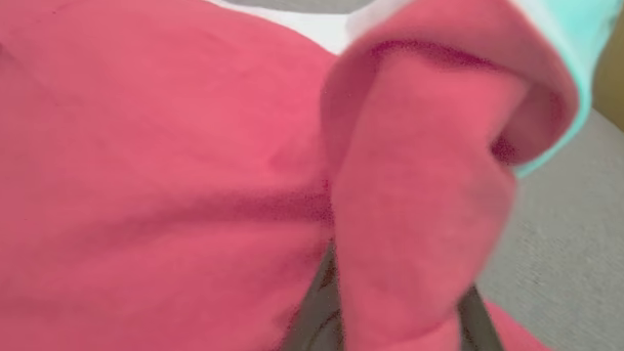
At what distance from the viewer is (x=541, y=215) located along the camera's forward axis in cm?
28.8

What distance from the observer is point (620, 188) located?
1.176ft

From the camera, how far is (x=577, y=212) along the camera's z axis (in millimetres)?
310

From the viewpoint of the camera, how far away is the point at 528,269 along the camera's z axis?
26.0cm

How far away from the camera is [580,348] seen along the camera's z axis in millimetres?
254

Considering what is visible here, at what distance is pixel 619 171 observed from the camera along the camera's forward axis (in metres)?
0.371

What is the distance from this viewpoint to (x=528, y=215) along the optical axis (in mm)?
282

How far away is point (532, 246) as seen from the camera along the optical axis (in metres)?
0.270
